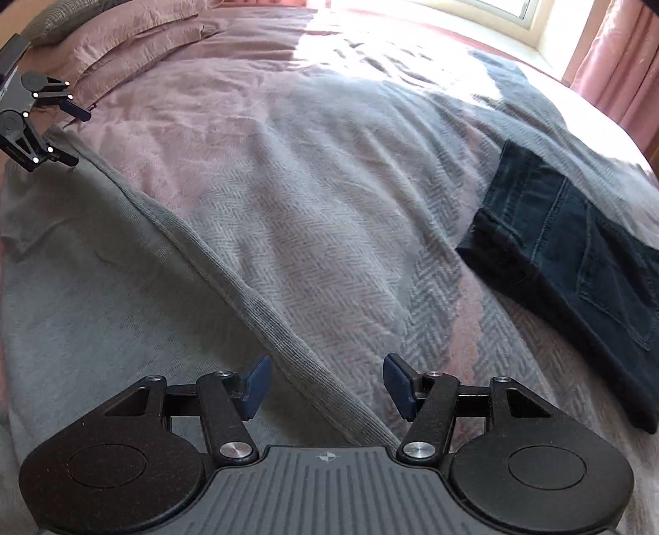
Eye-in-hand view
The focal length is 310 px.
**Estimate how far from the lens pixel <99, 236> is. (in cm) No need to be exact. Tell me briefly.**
About 19 cm.

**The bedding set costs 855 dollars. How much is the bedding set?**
855 dollars

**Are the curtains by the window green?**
No, the curtains are pink.

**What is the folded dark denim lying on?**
The bed

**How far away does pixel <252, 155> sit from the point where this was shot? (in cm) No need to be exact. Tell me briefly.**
About 25 cm from the camera.

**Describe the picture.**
A robot gripper is in front of a sunlit bed with pink and grey bedding, some folded dark denim on it, and part of another robotic gripper at the left edge.

